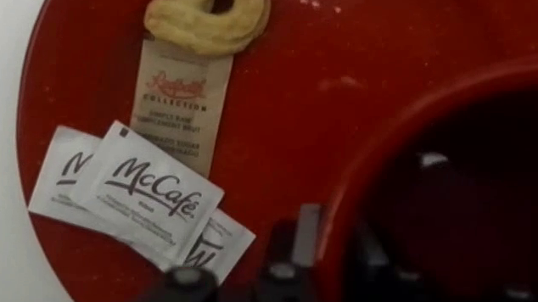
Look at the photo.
Operator: Nudging the white pack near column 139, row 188 so it sits nearer the image's vertical centre line means moving it which way, left or right?
Robot: right
Operator: Does dragging the white pack leftward take it away from the middle of the image?
Robot: yes
